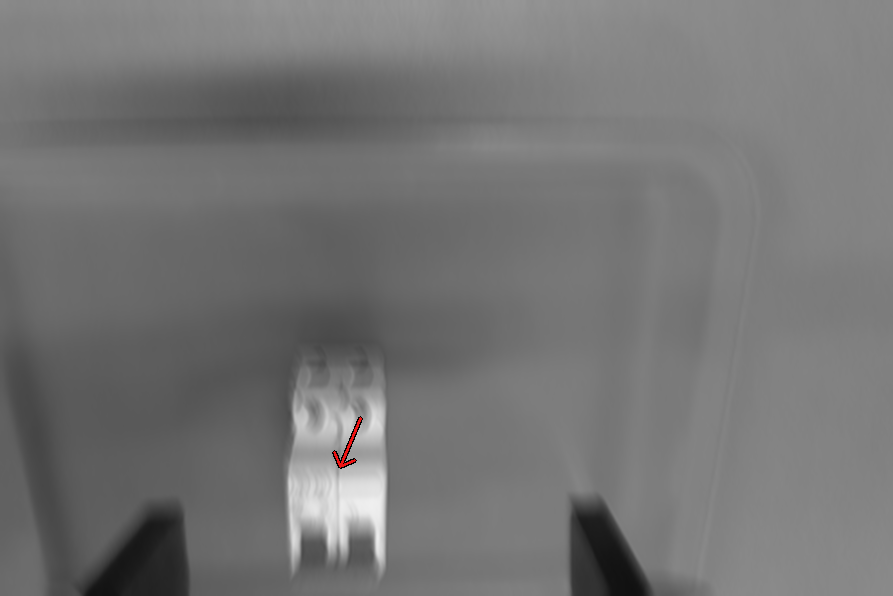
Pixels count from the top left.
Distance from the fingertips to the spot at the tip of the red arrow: 3.6 in.
